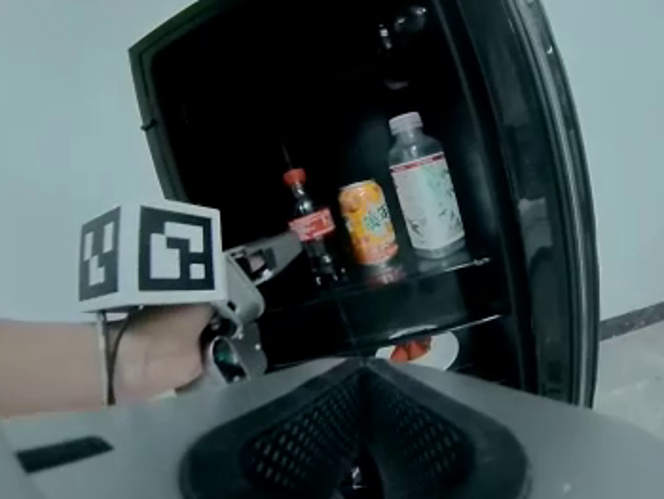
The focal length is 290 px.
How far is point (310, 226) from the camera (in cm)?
35.6
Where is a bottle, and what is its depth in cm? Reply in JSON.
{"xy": [418, 160], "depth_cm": 32.6}
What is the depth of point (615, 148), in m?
0.638
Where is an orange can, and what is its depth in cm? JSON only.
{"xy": [363, 203], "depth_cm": 37.0}
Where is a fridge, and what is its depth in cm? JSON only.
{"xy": [262, 42], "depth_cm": 32.2}
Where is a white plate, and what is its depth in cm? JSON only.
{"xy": [442, 351], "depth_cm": 46.7}
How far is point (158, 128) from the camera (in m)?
0.272
